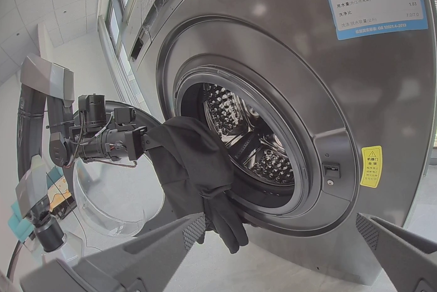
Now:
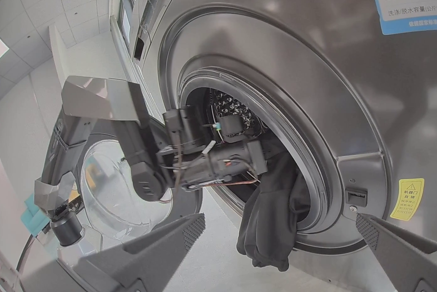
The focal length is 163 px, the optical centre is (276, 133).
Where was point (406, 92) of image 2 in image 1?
[358, 79]
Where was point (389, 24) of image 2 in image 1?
[342, 33]
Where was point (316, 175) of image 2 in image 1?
[298, 154]
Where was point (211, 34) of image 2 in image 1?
[211, 37]
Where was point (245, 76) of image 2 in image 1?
[239, 73]
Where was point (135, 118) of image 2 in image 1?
moved
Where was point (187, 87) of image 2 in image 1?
[185, 82]
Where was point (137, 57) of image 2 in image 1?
[134, 56]
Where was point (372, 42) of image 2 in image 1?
[332, 45]
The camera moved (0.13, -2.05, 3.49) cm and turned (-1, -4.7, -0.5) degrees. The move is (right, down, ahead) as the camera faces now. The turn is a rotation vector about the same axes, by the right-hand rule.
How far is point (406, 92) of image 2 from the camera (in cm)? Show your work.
Same point in image 1: (358, 79)
Lens distortion: too large to triangulate
Depth by eye ~ 7.3 cm
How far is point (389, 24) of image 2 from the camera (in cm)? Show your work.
Same point in image 1: (342, 33)
Lens distortion: too large to triangulate
Depth by eye ~ 6.1 cm
